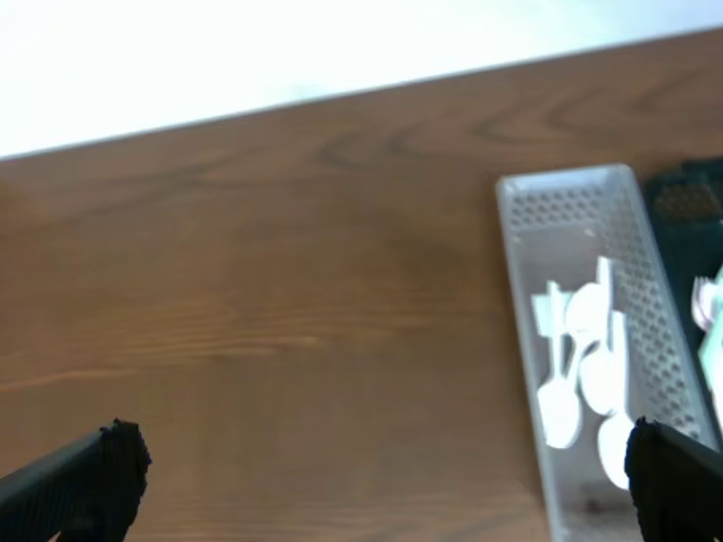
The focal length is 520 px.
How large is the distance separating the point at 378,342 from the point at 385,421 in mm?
83

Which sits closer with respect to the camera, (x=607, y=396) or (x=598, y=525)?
(x=598, y=525)

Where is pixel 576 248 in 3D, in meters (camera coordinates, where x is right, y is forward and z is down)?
(0.234, 0.554, -0.024)

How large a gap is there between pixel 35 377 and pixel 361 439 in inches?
15.42

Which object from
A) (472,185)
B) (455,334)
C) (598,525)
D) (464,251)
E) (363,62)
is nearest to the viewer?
(598,525)

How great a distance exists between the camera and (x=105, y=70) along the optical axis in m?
0.664

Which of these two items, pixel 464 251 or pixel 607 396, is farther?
pixel 464 251

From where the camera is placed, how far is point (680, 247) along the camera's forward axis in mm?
526

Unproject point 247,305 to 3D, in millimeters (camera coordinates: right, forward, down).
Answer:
(-130, 598, 40)

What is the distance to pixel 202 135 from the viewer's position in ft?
2.405

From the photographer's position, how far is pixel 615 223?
0.516 metres

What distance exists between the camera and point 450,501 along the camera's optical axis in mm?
473

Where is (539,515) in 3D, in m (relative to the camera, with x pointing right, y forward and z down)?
(0.160, 0.455, 0.219)

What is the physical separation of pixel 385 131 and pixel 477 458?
0.416m

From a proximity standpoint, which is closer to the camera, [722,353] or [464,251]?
[722,353]

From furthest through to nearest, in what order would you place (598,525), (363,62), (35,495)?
(363,62), (598,525), (35,495)

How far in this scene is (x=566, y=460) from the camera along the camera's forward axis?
1.531ft

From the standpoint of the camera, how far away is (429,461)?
491 millimetres

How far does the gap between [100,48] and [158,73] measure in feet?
0.225

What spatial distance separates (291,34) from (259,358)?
39.2 cm

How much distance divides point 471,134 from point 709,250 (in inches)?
11.78

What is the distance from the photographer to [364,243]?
0.607 metres

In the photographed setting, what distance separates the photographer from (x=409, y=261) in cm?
58.6
